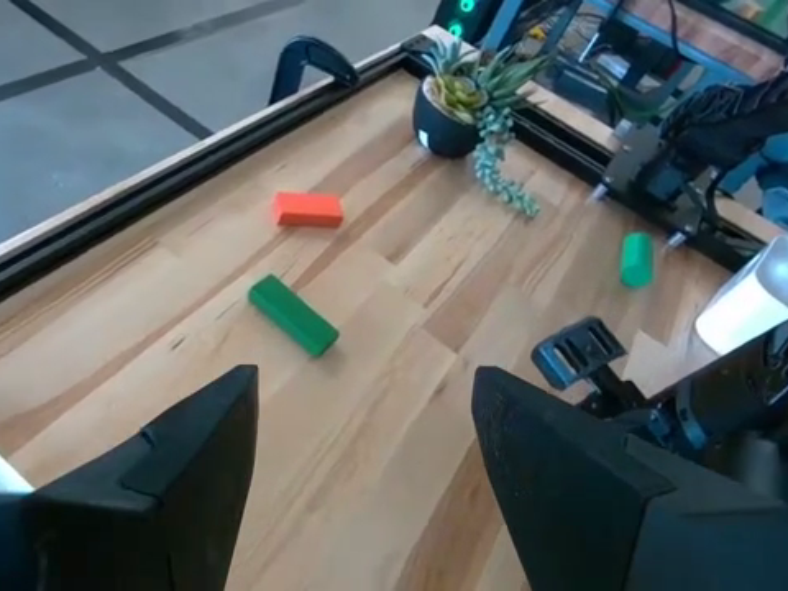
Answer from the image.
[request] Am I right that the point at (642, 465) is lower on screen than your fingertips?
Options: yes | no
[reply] yes
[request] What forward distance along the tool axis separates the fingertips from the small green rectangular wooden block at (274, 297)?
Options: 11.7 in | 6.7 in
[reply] 11.7 in
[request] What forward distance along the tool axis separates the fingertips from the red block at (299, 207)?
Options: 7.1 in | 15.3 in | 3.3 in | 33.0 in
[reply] 15.3 in
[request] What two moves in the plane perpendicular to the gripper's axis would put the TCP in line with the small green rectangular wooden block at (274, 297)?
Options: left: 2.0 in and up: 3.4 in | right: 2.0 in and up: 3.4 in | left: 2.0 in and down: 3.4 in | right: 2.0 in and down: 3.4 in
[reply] left: 2.0 in and down: 3.4 in
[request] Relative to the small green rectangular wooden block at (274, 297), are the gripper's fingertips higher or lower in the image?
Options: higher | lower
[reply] lower
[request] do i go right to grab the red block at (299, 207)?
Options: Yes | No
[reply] No
